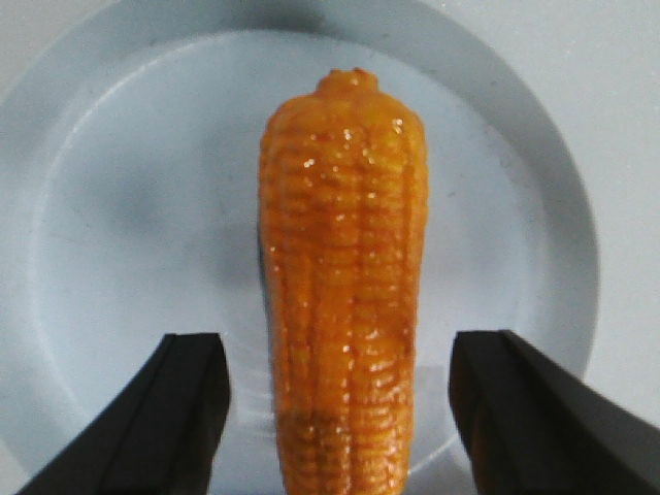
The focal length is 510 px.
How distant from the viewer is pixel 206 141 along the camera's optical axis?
154 millimetres

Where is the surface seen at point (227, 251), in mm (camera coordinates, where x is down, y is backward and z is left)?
(5, -159, 31)

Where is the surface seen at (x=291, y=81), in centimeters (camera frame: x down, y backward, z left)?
(-4.6, -15.1, 1.0)

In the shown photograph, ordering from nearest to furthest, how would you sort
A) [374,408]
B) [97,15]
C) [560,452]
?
[560,452]
[374,408]
[97,15]

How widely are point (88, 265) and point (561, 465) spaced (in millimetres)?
139

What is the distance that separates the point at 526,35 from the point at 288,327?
0.108 meters

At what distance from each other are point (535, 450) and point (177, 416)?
5.7cm

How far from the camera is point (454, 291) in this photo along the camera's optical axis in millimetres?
161

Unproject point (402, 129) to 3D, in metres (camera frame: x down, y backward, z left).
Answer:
(-0.024, -0.116, -0.017)

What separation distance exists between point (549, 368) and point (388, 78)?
0.309 ft

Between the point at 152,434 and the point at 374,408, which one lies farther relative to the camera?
the point at 374,408

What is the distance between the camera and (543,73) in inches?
5.95

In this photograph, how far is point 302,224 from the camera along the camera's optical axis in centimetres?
11.5

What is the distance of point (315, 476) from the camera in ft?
0.424

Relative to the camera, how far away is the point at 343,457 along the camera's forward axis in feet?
0.413

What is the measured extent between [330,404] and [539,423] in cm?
5.3

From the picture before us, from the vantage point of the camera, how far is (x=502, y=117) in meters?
0.153

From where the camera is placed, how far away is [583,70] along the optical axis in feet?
0.497

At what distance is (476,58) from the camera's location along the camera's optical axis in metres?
0.150

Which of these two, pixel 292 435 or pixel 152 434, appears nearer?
pixel 152 434

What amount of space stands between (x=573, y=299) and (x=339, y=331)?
86mm

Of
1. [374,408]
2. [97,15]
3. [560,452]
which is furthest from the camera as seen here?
[97,15]

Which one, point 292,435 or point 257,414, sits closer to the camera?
point 292,435
